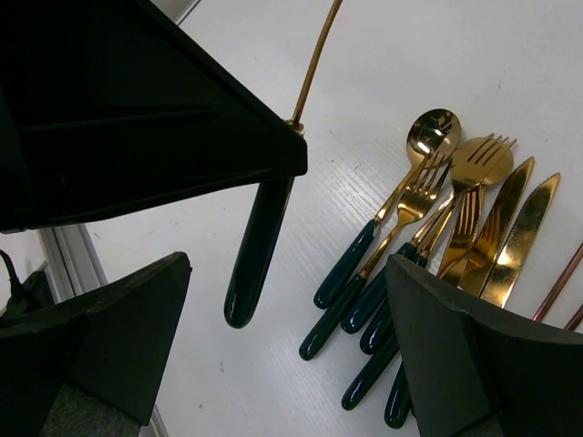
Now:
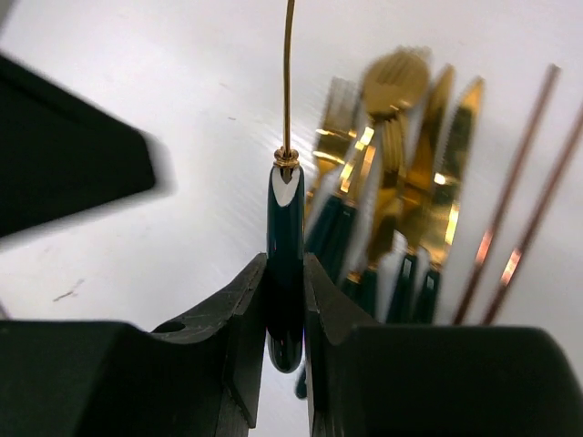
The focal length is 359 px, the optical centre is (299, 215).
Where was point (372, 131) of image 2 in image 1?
[452, 197]
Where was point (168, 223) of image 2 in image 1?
hidden
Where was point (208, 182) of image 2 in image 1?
[300, 208]
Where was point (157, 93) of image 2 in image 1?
hidden
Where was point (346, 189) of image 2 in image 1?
[420, 241]
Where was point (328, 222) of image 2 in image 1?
hidden
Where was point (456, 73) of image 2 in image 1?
[538, 165]
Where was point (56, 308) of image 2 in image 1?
hidden
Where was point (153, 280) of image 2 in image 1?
hidden
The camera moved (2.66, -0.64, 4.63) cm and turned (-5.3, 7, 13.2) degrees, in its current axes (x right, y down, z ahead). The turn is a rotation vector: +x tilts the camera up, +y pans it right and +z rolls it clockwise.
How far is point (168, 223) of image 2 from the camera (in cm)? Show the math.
In image 1: hidden, so can't triangulate
Depth ≈ 28.2 cm
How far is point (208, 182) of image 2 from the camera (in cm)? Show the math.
In image 1: (300, 208)
Lens distortion: small
With the camera's turn undone = (300, 208) rotated by (5.3, -7, -13.2) degrees = (251, 180)
Parallax in x = 251 - 208 = 43 px
Pixels from centre = 251 - 299 = -48 px
Depth = (focal length * move right - pixels from centre * move ahead) / parallax = (359 * 2.66 - (-48) * 4.63) / 43 = (954.94 - (-222.24)) / 43 = 1177.18 / 43 = 27.4 cm
